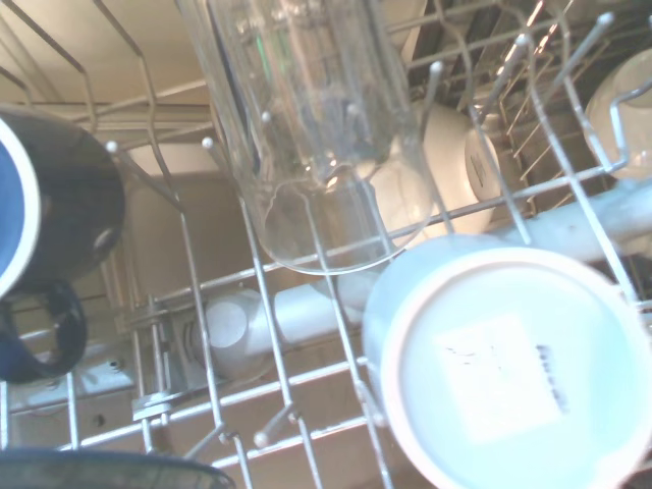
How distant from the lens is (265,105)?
226 millimetres

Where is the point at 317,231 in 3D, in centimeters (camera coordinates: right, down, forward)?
(-0.7, -0.7, 25.7)

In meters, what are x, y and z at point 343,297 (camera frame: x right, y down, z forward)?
(0.004, 0.024, 0.295)

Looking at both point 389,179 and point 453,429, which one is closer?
point 453,429

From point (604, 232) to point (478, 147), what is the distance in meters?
0.30

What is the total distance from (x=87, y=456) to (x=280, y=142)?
13.0 centimetres

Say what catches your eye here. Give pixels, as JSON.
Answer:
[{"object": "clear glass", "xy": [306, 132]}]

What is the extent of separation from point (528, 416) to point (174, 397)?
16.9 centimetres

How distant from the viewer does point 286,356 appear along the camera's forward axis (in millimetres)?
293

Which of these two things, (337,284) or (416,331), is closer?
(416,331)

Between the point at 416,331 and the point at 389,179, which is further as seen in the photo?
the point at 389,179

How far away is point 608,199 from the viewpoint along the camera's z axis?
0.29 m

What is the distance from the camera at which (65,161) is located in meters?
0.26

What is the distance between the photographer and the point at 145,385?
0.30m

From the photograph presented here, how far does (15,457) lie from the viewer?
0.14 meters

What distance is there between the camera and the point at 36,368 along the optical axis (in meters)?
0.25

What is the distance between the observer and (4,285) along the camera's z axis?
0.701 ft

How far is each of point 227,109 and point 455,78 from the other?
1.217 feet
